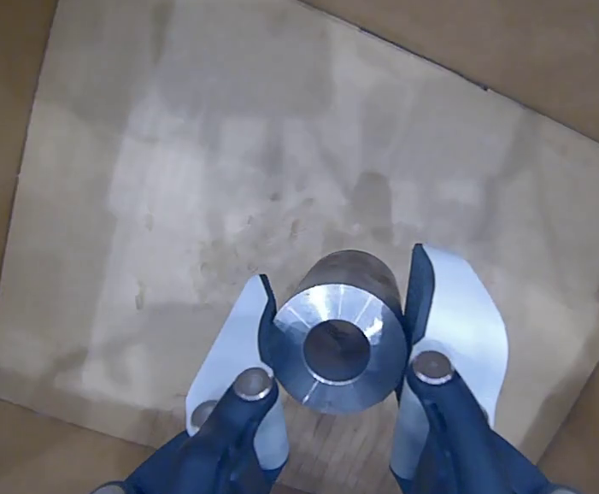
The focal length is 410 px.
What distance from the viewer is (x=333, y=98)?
176mm

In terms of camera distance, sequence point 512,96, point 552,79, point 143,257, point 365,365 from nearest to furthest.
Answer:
point 365,365
point 552,79
point 512,96
point 143,257

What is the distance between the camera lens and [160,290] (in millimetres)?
200

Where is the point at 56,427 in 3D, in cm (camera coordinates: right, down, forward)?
(-11.9, 9.0, 21.3)

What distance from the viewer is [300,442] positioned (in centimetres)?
21.2

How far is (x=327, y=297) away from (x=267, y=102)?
10.7 cm

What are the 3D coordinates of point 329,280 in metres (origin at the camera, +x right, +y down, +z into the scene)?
(0.007, 0.010, 0.105)

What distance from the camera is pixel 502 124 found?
0.172 meters

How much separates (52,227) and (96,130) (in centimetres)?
4.9

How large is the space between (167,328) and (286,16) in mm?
148

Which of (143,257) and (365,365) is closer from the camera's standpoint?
(365,365)

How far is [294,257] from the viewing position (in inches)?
7.55

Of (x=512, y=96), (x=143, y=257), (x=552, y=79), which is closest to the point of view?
(x=552, y=79)

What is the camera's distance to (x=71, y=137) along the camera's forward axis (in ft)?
0.617

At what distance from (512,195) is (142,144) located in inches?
6.45

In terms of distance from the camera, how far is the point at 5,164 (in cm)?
18.2

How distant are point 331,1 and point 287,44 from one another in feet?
0.098

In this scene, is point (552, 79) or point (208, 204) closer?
point (552, 79)

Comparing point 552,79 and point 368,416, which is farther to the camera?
point 368,416

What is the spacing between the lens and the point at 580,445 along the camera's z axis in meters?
0.186

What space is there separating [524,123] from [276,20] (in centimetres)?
11.3

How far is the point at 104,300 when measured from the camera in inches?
8.01

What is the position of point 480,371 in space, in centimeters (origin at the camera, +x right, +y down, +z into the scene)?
(4.0, 2.9, 8.8)
